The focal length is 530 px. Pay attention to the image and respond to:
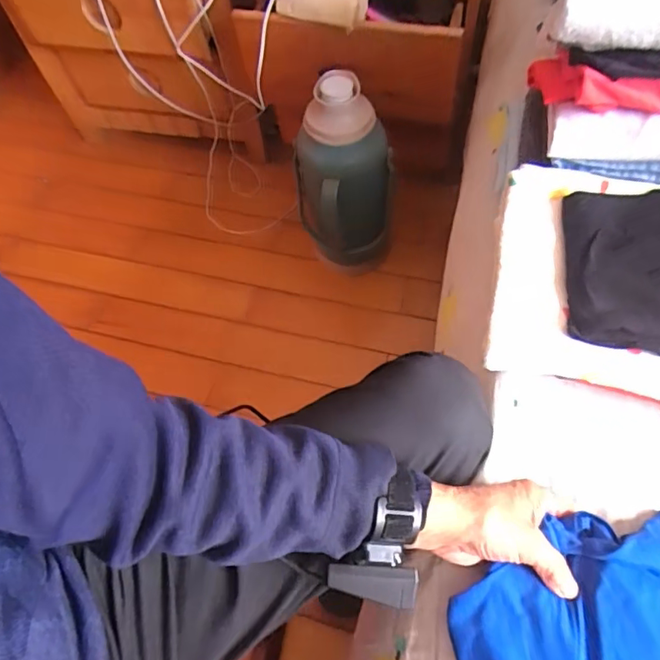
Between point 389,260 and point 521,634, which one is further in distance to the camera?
point 389,260

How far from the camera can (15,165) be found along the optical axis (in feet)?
4.393

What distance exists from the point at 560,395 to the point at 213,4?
2.602 ft

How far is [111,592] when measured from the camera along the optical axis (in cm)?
40.1

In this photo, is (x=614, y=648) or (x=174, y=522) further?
(x=614, y=648)

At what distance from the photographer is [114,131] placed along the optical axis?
131.6 centimetres

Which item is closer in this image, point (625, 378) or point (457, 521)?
point (457, 521)

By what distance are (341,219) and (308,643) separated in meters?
0.671

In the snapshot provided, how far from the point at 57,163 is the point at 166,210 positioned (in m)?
0.353

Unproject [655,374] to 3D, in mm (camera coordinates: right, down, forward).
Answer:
(291, 39, 463)

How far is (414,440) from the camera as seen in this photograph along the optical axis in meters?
0.432

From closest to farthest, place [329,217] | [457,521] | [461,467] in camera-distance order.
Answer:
[457,521]
[461,467]
[329,217]

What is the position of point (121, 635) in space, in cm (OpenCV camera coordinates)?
(-15.0, 22.1, 39.7)

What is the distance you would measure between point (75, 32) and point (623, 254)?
1057 millimetres

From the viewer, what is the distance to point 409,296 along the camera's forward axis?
1.065 meters

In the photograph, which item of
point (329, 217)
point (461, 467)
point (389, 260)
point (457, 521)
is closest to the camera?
point (457, 521)

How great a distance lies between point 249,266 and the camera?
1122 mm

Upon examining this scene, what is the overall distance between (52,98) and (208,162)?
42.9cm

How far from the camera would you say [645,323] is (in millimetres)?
452

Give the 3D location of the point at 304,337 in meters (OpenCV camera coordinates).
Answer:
(-0.048, 0.013, 1.023)

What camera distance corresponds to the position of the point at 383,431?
43.2cm

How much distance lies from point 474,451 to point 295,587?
18.7 cm

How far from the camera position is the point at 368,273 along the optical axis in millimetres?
1084
